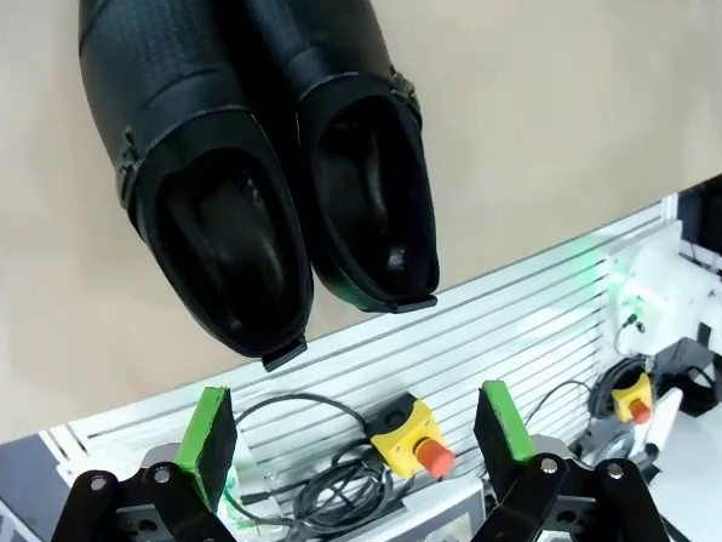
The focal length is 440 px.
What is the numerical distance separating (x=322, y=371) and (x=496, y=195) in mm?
279

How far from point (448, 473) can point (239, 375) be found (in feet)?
1.299

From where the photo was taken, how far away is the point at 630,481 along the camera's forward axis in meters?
0.094

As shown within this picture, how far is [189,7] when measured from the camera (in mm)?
169

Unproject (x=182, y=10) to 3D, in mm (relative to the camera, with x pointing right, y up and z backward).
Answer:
(-83, 121, -167)

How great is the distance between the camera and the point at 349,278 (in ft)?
0.695

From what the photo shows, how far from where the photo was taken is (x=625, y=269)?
2.057ft

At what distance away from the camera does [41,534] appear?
1.298 meters

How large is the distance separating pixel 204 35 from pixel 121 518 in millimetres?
187

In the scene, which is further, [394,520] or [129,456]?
[394,520]

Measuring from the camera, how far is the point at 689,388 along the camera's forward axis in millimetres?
2327

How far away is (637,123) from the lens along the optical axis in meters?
0.380

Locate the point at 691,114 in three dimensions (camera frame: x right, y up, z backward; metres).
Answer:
(0.417, 0.197, -0.418)

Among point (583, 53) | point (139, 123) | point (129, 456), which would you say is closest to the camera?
point (139, 123)

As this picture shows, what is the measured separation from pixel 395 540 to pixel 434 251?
0.541 metres

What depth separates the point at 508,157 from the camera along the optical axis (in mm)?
331

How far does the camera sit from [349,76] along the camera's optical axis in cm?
17.4

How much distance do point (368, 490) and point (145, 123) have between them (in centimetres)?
57.0

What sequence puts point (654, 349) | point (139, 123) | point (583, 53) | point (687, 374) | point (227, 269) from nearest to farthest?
point (139, 123) → point (227, 269) → point (583, 53) → point (654, 349) → point (687, 374)

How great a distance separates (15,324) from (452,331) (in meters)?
0.474

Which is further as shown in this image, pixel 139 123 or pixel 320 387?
pixel 320 387

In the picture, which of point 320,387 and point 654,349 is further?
point 654,349

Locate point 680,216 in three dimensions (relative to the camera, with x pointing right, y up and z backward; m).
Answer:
(1.708, 0.293, -1.903)
